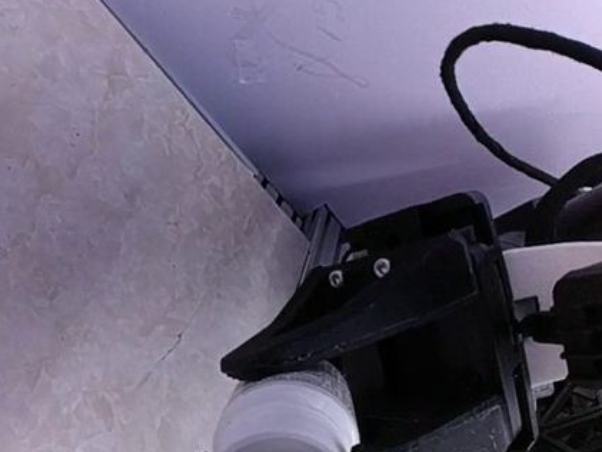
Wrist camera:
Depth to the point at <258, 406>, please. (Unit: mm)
The point at <258, 406> sits about 100mm away.

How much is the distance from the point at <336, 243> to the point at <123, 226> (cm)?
That's roughly 33.3cm.

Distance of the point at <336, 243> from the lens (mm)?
I'd say 662mm.

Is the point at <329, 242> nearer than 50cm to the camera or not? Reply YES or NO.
NO.

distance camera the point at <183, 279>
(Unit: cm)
The camera is 41.7cm from the point at <183, 279>.

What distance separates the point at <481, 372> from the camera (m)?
I'd say 0.155m.

